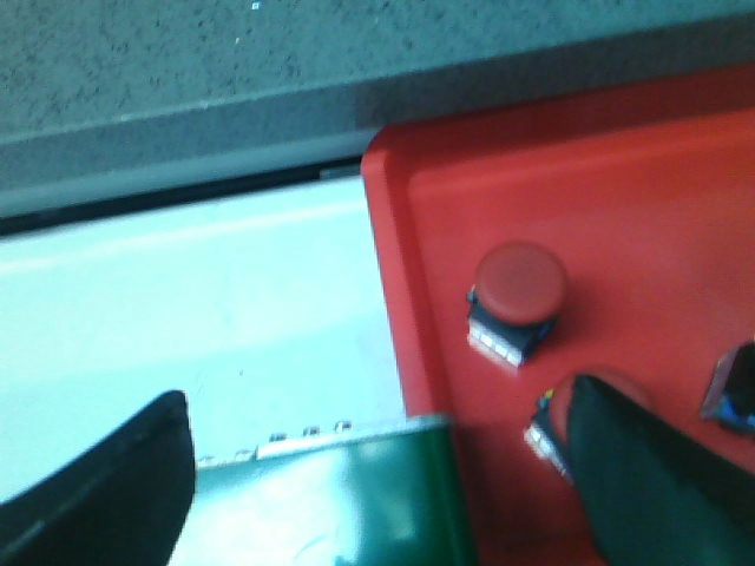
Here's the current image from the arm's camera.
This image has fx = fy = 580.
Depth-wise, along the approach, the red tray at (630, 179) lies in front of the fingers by 23.5 cm.
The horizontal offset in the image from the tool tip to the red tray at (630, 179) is 14.2 cm to the right.
